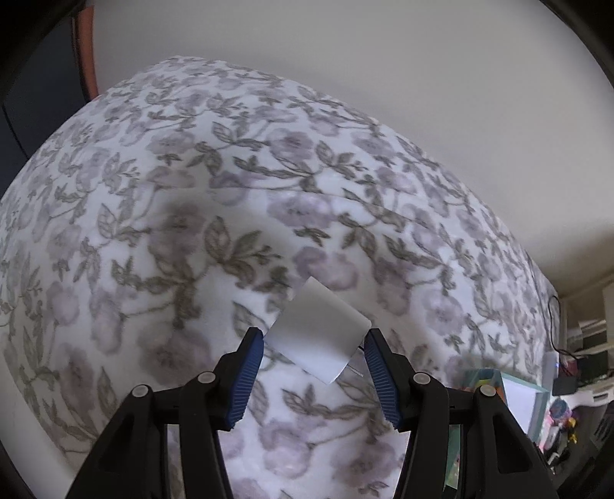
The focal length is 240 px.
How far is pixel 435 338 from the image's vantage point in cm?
23.8

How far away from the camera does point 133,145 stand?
0.227 m

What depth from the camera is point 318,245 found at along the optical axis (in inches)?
9.44

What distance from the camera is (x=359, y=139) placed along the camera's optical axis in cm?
32.6

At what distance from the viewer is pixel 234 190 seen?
0.226 m

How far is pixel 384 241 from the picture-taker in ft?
0.861

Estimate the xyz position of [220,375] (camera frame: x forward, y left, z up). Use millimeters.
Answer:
(78, 34, -40)

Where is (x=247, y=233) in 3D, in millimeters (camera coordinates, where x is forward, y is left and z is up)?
(225, 63, 36)

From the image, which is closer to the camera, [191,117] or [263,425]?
[263,425]

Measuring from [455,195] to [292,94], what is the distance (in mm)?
344

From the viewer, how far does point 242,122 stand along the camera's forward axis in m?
0.284

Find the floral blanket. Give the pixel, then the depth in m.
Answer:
(192, 230), 0.211 m

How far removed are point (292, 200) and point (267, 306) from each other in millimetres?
112

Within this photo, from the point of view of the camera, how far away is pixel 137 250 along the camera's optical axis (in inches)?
7.42

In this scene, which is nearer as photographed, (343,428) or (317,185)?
(343,428)

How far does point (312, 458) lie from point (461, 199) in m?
0.439

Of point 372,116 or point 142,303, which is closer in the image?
point 142,303

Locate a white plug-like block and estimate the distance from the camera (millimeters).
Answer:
[316, 330], 113 millimeters

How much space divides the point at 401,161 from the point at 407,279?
0.206 meters
